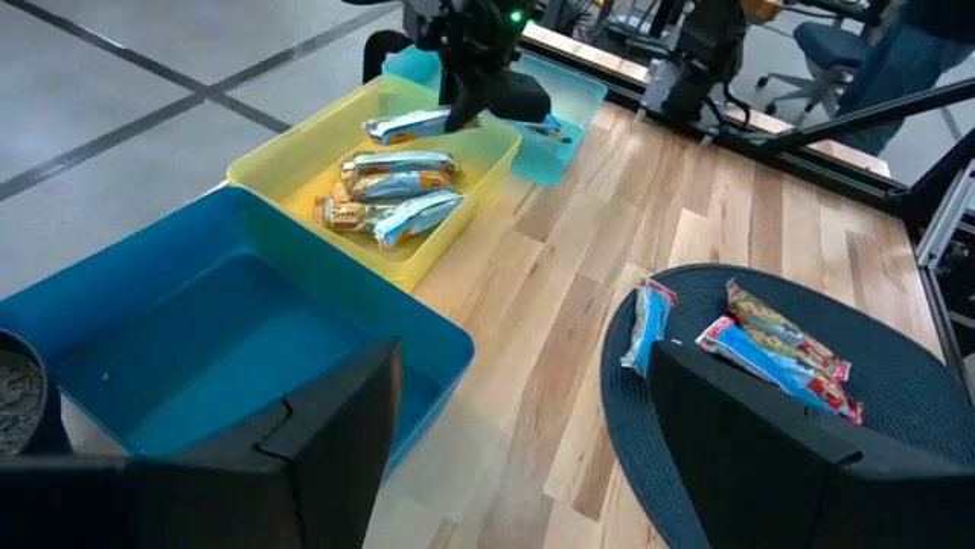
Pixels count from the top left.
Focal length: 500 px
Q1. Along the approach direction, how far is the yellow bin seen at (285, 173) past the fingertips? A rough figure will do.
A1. About 15 inches, forward only.

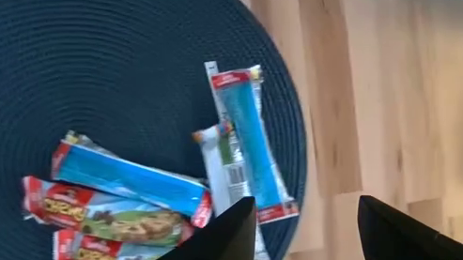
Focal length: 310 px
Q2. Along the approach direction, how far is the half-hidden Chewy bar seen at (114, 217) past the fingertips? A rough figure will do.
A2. About 4 inches, forward only.

